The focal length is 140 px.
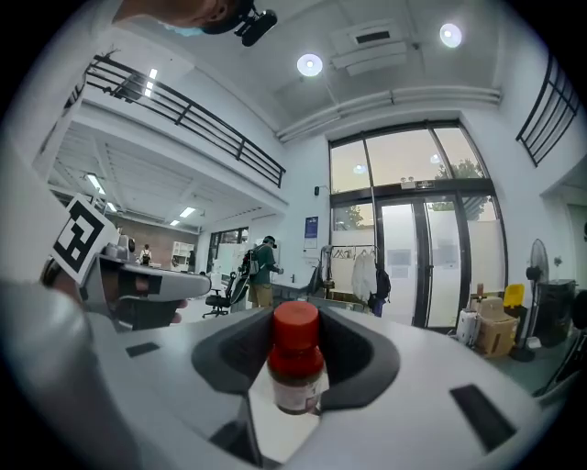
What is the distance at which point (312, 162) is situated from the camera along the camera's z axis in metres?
3.298

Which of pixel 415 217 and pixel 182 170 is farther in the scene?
pixel 415 217

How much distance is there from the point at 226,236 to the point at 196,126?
13.062 feet

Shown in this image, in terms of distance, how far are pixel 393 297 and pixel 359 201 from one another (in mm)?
2014

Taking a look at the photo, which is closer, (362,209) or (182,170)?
(182,170)

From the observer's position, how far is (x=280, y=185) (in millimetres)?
3638

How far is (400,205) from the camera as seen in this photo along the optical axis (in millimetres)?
2280

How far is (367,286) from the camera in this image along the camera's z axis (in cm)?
197.9

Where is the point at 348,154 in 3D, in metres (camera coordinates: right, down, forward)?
(1.362, -2.121, 3.121)

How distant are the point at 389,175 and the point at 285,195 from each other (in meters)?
2.448

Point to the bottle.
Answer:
(296, 363)

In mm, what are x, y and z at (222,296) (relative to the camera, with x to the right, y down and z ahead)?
(-1959, 1566, 3289)

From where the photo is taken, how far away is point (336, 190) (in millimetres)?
3110

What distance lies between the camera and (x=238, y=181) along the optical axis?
92.18 inches

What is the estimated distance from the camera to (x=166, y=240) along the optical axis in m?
4.662

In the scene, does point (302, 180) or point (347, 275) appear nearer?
point (347, 275)

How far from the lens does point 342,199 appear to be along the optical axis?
9.551ft

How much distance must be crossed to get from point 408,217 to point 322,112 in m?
3.202
